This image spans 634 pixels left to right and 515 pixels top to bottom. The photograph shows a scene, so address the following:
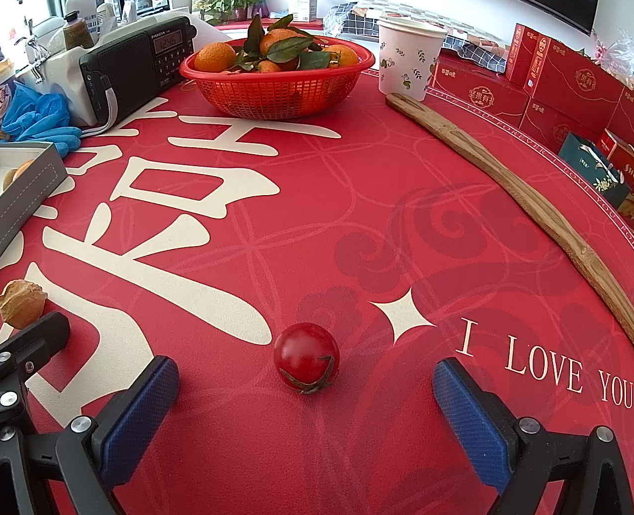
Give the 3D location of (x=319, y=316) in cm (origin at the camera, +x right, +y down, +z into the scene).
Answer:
(0.1, 2.5, 12.9)

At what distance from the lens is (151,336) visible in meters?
0.118

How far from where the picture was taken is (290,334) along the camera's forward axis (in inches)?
4.09

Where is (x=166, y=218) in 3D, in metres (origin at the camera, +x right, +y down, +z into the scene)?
(-0.087, -0.024, 0.163)

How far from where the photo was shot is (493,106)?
3.280 feet

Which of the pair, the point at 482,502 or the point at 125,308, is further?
the point at 125,308

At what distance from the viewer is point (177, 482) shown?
0.269ft

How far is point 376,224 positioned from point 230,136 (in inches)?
5.41

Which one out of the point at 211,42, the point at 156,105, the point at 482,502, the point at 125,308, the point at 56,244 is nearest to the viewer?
the point at 482,502

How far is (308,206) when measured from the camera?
17.2cm

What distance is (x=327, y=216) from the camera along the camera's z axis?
0.167m

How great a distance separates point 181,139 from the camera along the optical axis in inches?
8.66

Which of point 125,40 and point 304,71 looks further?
point 125,40

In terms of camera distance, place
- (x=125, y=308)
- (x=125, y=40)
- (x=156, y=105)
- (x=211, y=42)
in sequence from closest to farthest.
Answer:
(x=125, y=308) → (x=125, y=40) → (x=156, y=105) → (x=211, y=42)

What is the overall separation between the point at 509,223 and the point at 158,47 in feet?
1.240

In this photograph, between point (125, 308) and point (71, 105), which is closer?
point (125, 308)

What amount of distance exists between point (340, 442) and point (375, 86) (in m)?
0.339

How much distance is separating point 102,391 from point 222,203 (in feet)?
0.394

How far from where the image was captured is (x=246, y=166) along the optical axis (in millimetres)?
195

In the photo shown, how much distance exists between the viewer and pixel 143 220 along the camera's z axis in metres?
0.162

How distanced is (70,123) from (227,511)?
0.393 m

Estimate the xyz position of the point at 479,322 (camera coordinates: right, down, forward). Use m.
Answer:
(0.078, 0.030, 0.129)

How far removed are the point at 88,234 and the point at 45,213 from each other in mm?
72
